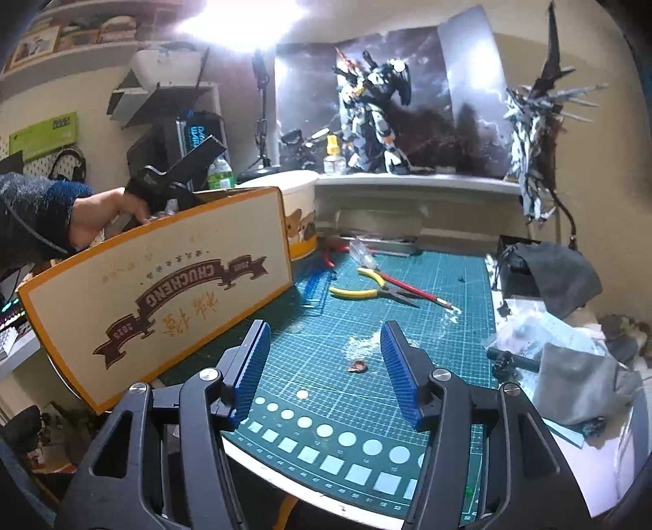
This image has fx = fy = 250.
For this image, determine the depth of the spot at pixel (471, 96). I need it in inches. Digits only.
14.5
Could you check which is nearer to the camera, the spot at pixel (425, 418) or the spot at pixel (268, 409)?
spot at pixel (425, 418)
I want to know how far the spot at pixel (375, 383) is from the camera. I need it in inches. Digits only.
8.0
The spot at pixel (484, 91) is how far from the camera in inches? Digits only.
13.1
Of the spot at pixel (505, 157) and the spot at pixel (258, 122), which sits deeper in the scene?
spot at pixel (258, 122)
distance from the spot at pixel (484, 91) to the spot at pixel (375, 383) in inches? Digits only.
21.2
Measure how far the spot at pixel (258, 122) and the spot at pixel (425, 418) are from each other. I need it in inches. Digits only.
28.1
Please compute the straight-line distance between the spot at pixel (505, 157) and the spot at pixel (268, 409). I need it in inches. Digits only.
20.9
